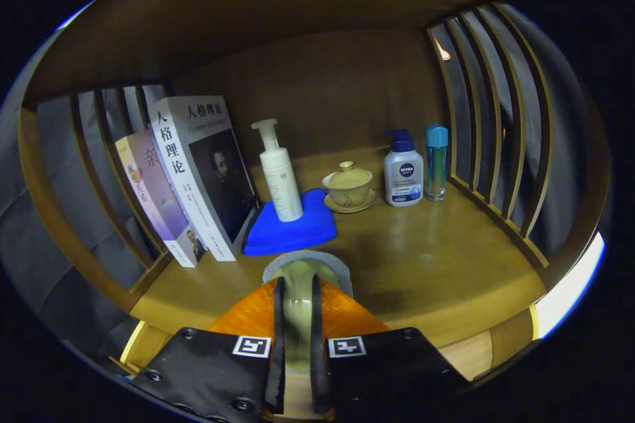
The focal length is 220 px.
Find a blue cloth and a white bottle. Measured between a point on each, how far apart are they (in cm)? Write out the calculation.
Blue cloth: pixel (274, 238), depth ~ 29.1 cm
White bottle: pixel (403, 161), depth ~ 28.5 cm
Gap across the image ~ 22.3 cm
Depth gap = 29.1 - 28.5 = 0.6 cm
Straight-line distance = sqrt(gap across the image**2 + depth gap**2) = sqrt(22.3**2 + 0.6**2) = 22.3 cm
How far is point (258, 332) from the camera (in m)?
0.075
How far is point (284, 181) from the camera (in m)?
0.310
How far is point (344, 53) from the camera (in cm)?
29.2
